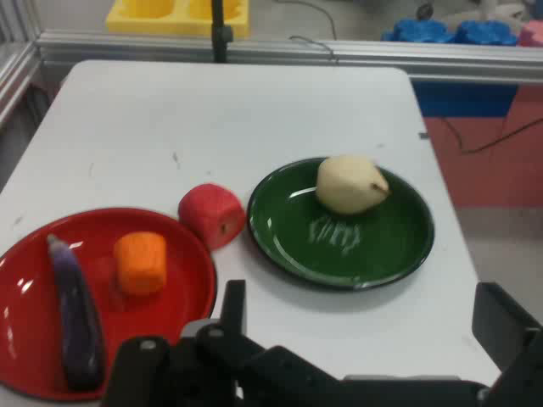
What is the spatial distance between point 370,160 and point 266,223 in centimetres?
15.8

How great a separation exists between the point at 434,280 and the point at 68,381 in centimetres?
38.4

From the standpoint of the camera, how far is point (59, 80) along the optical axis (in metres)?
0.974

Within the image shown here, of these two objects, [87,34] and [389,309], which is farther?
[87,34]

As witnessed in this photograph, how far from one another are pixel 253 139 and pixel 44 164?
0.288 meters

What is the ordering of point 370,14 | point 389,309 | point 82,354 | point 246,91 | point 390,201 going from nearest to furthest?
point 82,354, point 389,309, point 390,201, point 246,91, point 370,14

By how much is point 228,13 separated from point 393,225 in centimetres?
59.1

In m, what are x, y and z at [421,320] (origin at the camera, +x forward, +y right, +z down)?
(0.534, 0.154, 0.122)

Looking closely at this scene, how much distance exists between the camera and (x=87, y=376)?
1.471 feet

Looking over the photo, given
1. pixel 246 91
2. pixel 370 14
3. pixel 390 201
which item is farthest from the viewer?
pixel 370 14

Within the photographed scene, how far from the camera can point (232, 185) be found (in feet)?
2.225

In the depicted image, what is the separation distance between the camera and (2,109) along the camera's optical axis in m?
0.793

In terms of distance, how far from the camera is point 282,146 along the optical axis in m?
0.738

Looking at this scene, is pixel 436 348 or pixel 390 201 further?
pixel 390 201

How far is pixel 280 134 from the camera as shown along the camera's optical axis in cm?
75.7

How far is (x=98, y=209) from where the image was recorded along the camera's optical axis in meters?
0.611

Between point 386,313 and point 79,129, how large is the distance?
51.2 centimetres

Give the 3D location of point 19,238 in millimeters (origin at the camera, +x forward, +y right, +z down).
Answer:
(613, -298, 42)

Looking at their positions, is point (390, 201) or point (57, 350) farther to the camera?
point (390, 201)

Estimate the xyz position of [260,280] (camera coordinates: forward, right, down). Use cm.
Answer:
(57.1, -1.3, 8.6)

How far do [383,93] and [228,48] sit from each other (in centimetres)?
29.4

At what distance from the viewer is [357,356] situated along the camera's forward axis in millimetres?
503

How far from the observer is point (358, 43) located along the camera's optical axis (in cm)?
95.5
